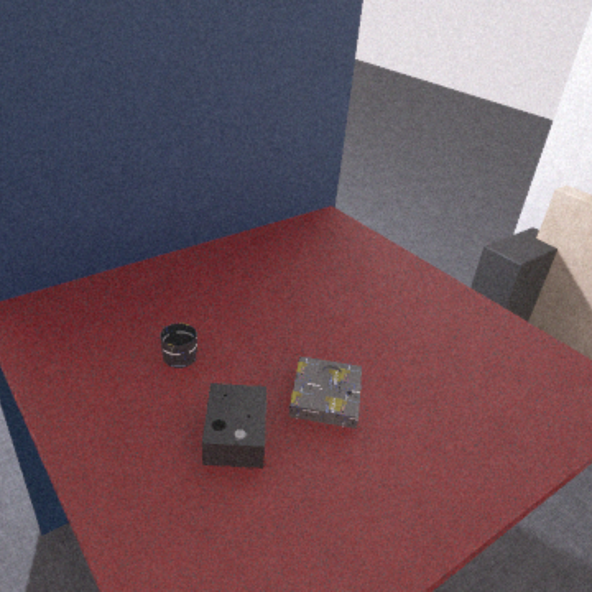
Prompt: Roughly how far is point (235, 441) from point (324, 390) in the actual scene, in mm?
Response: 194

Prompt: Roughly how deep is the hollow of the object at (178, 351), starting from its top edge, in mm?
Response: 47

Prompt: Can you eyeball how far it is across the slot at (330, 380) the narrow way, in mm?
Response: 32

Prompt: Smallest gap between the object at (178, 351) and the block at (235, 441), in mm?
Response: 95

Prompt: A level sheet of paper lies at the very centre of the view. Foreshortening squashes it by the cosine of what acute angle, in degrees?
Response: 55

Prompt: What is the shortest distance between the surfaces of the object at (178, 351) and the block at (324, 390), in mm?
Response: 176

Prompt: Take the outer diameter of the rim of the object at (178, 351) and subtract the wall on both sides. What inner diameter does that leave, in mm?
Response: 59

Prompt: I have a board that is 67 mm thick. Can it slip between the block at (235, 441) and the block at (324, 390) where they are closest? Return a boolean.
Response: false

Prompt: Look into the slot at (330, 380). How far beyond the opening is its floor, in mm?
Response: 6

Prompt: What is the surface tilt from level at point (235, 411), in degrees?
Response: 0

